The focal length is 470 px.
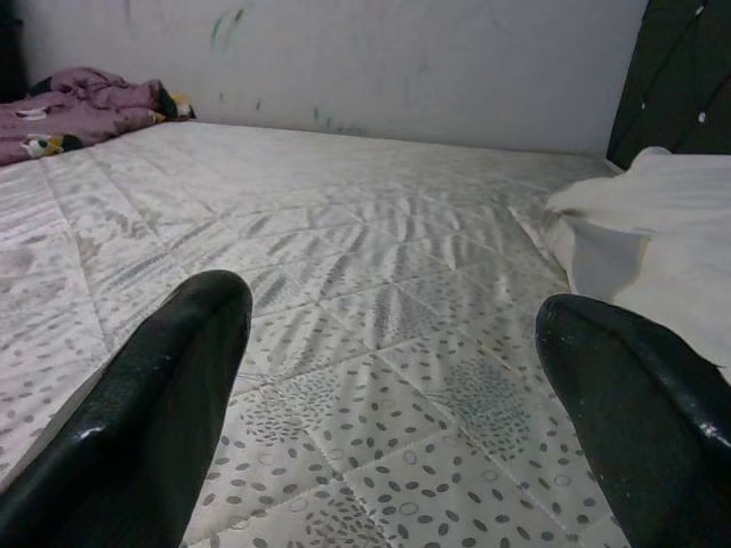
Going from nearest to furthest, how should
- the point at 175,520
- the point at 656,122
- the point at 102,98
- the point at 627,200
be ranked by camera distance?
the point at 175,520, the point at 627,200, the point at 656,122, the point at 102,98

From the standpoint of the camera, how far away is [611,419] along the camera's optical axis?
0.251 feet

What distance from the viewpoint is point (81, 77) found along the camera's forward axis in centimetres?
145.2

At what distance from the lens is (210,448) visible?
8.4 centimetres

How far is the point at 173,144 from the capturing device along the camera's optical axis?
117.3 cm

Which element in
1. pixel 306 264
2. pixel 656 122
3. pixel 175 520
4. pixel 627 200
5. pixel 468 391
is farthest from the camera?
pixel 656 122

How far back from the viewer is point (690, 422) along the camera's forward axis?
0.060 metres

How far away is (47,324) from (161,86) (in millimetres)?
1209

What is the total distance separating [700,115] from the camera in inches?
33.99

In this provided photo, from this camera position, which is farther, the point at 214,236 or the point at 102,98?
the point at 102,98

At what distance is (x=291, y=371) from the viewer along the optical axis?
39.0 centimetres

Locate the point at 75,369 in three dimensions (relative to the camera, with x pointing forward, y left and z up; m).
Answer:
(0.374, 0.235, -0.078)

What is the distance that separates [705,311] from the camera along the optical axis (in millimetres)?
286

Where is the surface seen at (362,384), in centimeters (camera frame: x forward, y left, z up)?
(38.1, 0.4, -9.1)

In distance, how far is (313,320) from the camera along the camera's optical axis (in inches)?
18.27

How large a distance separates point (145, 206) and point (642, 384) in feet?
2.585

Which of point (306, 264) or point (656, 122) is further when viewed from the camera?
point (656, 122)

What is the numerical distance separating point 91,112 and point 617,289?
1.418 m

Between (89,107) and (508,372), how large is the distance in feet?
4.722

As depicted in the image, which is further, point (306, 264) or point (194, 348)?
point (306, 264)

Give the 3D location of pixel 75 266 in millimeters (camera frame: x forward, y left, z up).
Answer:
(537, 338, 7)

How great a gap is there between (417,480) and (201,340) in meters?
0.264
